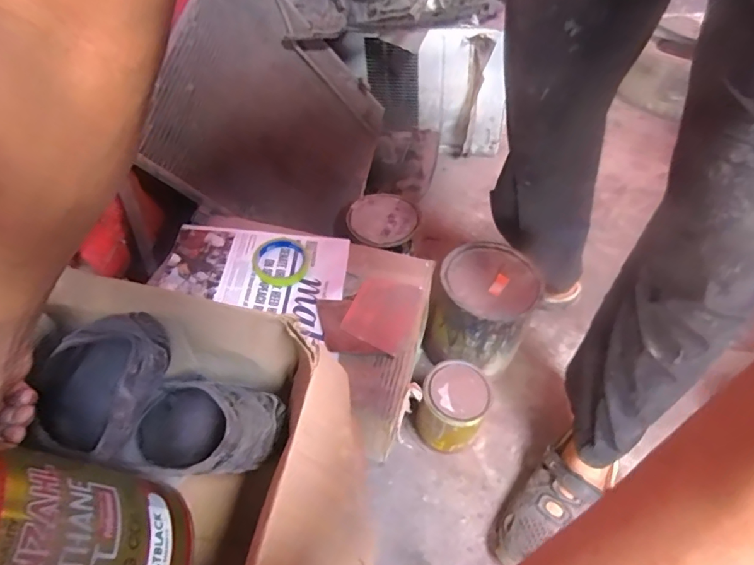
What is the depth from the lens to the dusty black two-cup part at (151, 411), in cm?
48.3
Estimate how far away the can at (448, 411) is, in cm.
74.7
